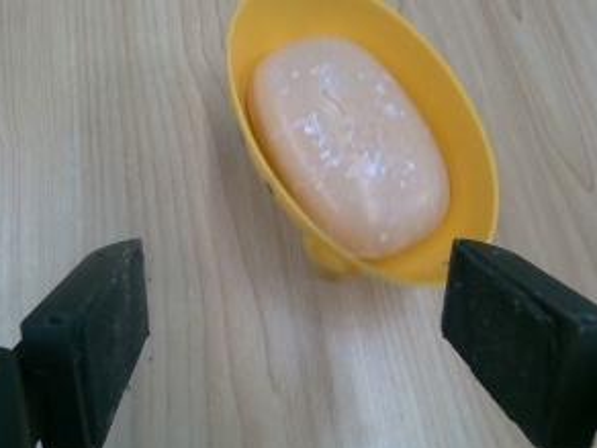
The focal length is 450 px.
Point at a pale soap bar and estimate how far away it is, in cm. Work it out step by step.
Position in the image: (342, 127)
Opposite edges: (284, 48), (414, 242)
Size in the image = sqrt((414 - 284)**2 + (242 - 48)**2) = 234 px
True size ~ 8.6 cm
Depth = focal length * true size / size in the image = 450 * 8.6 / 234 = 16.5 cm
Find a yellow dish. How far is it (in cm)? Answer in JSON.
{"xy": [272, 23], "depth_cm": 17.6}
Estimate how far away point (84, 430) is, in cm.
7.1
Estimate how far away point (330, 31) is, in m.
0.18
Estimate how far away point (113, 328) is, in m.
0.08
